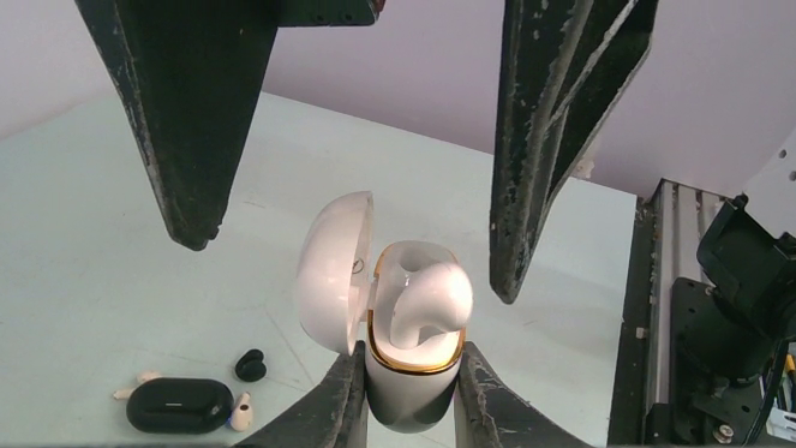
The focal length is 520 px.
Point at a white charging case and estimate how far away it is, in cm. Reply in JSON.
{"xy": [412, 402], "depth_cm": 11.5}
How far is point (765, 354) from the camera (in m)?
0.392
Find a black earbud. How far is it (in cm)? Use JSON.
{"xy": [250, 364], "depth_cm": 38.3}
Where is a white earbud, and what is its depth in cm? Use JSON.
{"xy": [241, 412], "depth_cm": 34.7}
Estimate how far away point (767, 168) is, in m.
0.335
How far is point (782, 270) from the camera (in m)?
0.328
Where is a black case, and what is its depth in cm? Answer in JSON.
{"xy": [180, 405], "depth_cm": 33.7}
